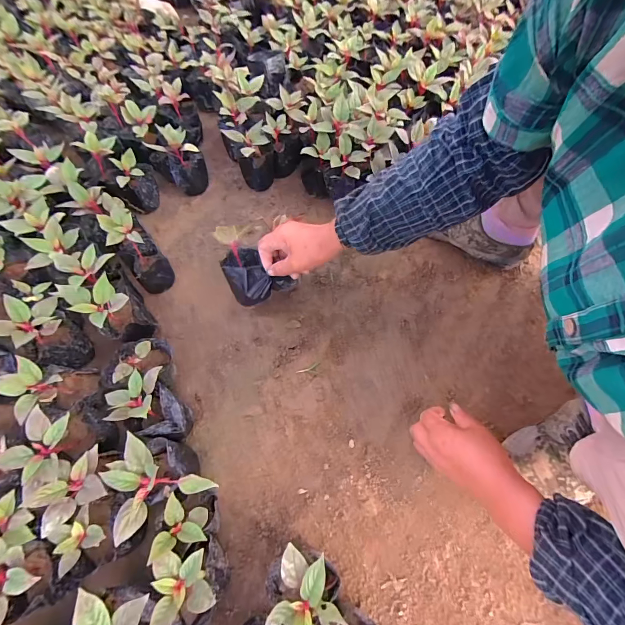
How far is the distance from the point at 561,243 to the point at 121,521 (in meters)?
0.490

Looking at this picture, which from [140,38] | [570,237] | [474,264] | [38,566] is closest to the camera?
[570,237]

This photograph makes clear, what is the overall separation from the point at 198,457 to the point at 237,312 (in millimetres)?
240

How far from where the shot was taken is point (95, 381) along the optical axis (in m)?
0.494

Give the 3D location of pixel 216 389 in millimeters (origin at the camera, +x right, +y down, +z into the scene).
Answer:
(-155, 124, 532)

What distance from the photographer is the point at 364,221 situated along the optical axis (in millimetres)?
435

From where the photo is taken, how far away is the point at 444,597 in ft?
1.343

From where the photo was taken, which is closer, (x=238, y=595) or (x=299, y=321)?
(x=238, y=595)

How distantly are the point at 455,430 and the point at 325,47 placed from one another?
896 millimetres

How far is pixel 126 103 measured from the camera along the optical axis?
663 millimetres

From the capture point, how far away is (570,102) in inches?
8.36

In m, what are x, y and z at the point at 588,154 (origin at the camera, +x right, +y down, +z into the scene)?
(0.180, -0.103, 0.217)

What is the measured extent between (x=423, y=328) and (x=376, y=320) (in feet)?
0.269

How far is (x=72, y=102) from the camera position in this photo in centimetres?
64.8

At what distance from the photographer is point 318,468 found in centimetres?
47.3

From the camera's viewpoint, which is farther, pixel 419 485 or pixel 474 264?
pixel 474 264

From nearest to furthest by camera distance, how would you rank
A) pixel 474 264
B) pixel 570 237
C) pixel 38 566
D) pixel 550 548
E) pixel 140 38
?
pixel 570 237 < pixel 550 548 < pixel 38 566 < pixel 474 264 < pixel 140 38

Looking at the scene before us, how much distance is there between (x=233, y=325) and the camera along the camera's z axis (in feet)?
1.895

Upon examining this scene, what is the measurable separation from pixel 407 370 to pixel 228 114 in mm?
605

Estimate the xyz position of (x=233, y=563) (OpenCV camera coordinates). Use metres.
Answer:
(-0.102, 0.325, 0.429)

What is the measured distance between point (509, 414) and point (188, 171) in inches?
28.37

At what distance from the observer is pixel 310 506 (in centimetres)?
45.2

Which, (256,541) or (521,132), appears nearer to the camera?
(521,132)
